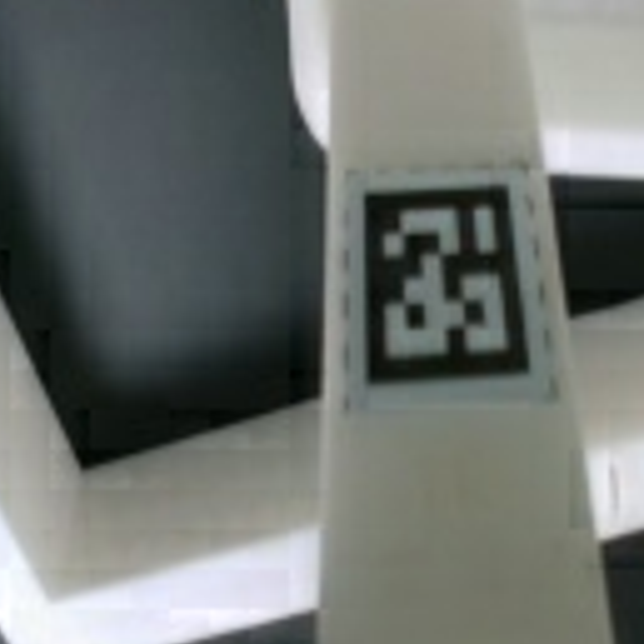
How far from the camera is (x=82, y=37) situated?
8.21 inches

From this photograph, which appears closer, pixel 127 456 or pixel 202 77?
pixel 202 77

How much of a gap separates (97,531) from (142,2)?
0.330ft

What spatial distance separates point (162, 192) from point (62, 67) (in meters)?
0.030

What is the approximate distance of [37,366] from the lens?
25.6 centimetres

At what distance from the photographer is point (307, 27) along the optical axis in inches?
6.39

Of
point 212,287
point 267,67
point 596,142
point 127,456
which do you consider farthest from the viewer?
point 127,456

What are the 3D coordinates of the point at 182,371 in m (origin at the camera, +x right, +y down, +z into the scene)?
(-0.043, 0.009, 0.250)

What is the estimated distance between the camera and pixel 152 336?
0.246m

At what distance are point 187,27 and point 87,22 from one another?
0.081 ft

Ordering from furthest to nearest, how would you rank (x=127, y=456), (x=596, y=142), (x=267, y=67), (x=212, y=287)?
(x=127, y=456) → (x=212, y=287) → (x=267, y=67) → (x=596, y=142)

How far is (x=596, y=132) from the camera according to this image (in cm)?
16.2

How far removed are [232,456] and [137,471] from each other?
3.4 cm

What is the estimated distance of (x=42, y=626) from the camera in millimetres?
253

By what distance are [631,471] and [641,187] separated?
43 millimetres

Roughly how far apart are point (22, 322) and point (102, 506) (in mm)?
40

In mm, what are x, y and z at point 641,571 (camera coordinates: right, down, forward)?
(111, 49, 262)

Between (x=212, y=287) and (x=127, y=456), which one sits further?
(x=127, y=456)

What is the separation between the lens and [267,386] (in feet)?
0.815

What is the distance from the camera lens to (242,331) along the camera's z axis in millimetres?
241

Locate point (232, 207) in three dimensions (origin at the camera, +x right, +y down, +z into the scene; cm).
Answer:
(-2.4, -1.8, 22.3)

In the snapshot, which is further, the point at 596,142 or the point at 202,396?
the point at 202,396

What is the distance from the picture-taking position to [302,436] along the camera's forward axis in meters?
0.242
